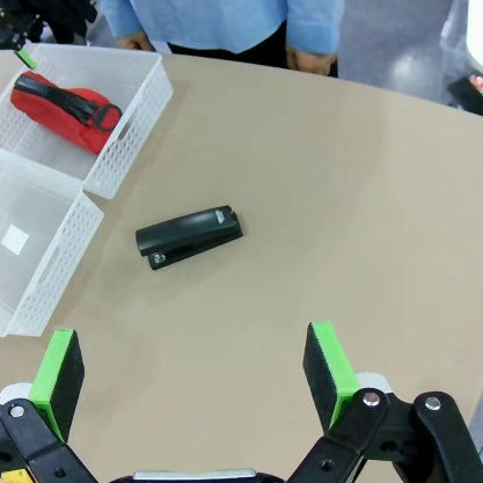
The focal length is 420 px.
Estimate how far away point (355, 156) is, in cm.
47.1
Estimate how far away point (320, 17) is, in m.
0.539
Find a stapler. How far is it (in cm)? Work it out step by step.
Location: (189, 236)
Opposite edges: (140, 252), (238, 219)
Span in pixels = √((238 − 140)² + (252 − 219)²) = 103 px
Actual span ≈ 11.5 cm
Distance = focal length × actual span ÷ span in pixels = 420 × 11.5 ÷ 103 = 46.9 cm
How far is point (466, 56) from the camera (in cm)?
125.7
